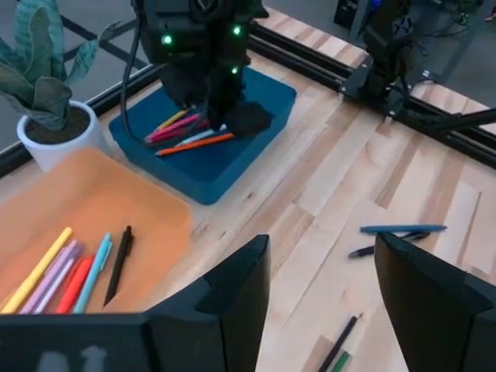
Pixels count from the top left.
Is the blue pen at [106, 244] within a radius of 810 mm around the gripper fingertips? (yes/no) Yes
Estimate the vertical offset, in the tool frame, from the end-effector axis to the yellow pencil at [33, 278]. 178 mm down
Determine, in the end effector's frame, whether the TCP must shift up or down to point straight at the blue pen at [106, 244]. Down
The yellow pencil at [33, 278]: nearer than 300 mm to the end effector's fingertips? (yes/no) No
